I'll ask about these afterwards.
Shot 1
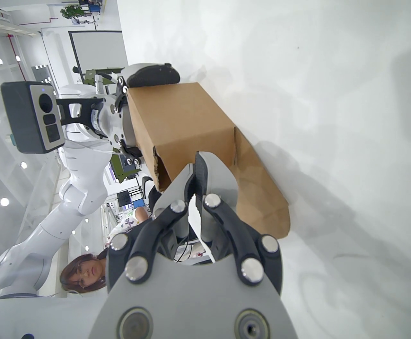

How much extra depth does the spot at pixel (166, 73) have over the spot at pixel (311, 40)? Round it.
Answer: Depth difference is 0.08 m.
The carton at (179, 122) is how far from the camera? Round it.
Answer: It's 0.14 m away.
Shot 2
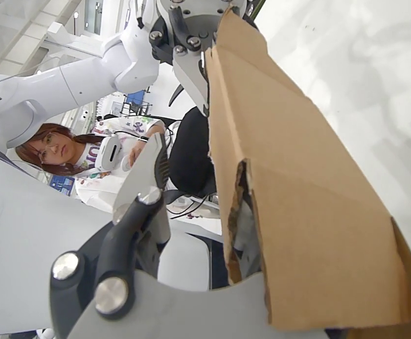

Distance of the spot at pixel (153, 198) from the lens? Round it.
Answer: That's 0.08 m.
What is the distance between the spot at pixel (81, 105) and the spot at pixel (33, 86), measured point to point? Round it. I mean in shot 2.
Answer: That's roughly 0.08 m.
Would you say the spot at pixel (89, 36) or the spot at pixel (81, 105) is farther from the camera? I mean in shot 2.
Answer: The spot at pixel (89, 36).
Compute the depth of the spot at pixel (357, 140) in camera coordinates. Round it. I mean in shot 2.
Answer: Close to 0.25 m.
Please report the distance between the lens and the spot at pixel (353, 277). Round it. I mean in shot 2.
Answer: Roughly 0.07 m from the viewpoint.
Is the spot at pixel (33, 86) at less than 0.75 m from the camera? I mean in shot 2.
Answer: yes
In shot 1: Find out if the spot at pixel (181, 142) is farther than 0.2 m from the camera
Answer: no
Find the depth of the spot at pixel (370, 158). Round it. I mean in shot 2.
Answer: The spot at pixel (370, 158) sits about 0.24 m away.
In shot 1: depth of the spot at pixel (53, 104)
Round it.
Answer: It's 0.15 m away.
